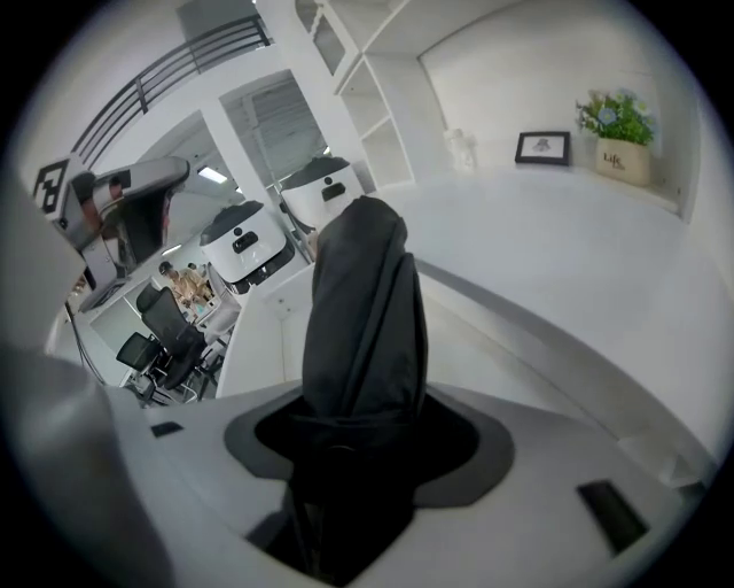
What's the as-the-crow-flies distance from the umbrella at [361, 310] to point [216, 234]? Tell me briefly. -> About 1216 mm.
